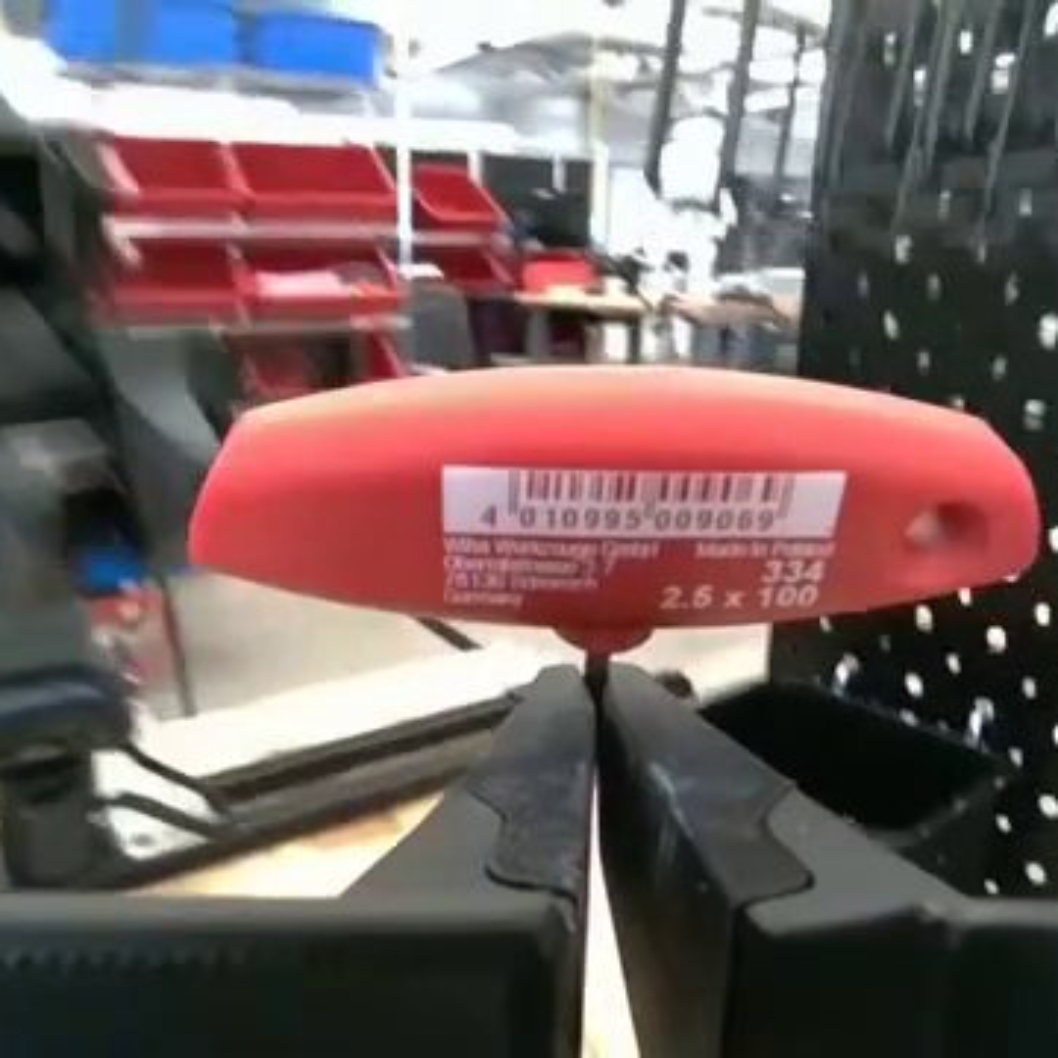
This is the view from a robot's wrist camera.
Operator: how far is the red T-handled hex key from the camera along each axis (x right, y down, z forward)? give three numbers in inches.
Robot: (0.4, -0.1, 3.2)
